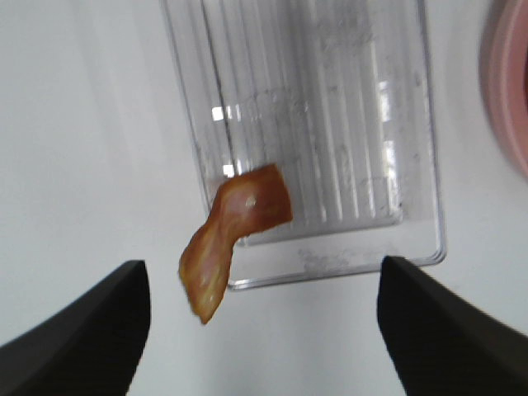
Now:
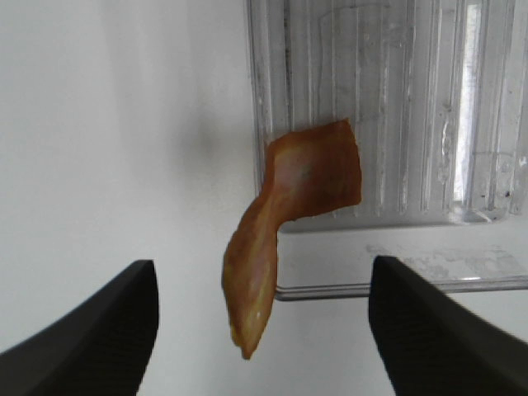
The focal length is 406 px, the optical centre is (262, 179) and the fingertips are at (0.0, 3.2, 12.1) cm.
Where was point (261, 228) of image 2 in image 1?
[209, 243]
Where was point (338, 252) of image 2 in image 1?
[279, 256]
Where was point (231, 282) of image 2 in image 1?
[185, 277]
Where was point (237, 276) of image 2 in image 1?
[189, 274]
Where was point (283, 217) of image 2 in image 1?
[237, 235]
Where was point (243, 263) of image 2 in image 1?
[194, 265]
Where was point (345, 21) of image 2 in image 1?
[263, 101]
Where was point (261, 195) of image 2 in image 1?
[207, 222]
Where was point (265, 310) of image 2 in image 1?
[217, 294]
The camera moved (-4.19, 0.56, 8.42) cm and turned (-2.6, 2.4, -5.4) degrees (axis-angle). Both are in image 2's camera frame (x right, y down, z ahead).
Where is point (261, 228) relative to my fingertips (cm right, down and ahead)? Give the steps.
In image 1: (209, 243)
Lens distortion: small
Corrected for the turn = (209, 243) rotated by (2.6, -2.4, 5.4) degrees = (187, 219)
Shift in x = 187 − 261 = -74 px
Pixels from centre = 187 − 262 = -75 px
Depth = (focal length × move right − pixels from centre × move ahead) ÷ shift = (406 × (-4.19) − (-75) × 8.42) ÷ (-74) = (-1701.14 − (-631.5)) ÷ (-74) = -1069.64 ÷ (-74) = 14.5 cm
Right of the camera = (x − centre x) × depth ÷ focal length = (261 − 262) × 14.5 ÷ 406 = 0.0 cm
Down from the camera = (y − centre y) × depth ÷ focal length = (228 − 179) × 14.5 ÷ 406 = 1.8 cm
From the fingertips = (right, down, depth) − fingertips = (0.0, 1.8, 14.5) − (0.0, 3.2, 12.1) = (0.0, -1.4, 2.4) cm
Between the fingers? no
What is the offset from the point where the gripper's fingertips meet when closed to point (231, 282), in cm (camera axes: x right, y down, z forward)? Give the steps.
In image 1: (185, 277)
Lens distortion: small
Corrected for the turn = (185, 277) rotated by (2.6, -2.4, 5.4) degrees = (160, 250)
Shift in x = 160 − 231 = -71 px
Pixels from centre = 160 − 262 = -102 px
Depth = (focal length × move right − pixels from centre × move ahead) ÷ shift = (406 × (-4.19) − (-102) × 8.42) ÷ (-71) = (-1701.14 − (-858.84)) ÷ (-71) = -842.3 ÷ (-71) = 11.9 cm
Right of the camera = (x − centre x) × depth ÷ focal length = (231 − 262) × 11.9 ÷ 406 = -0.9 cm
Down from the camera = (y − centre y) × depth ÷ focal length = (282 − 179) × 11.9 ÷ 406 = 3.0 cm
From the fingertips = (right, down, depth) − fingertips = (-0.9, 3.0, 11.9) − (0.0, 3.2, 12.1) = (-0.9, -0.2, -0.2) cm
Between the fingers? yes
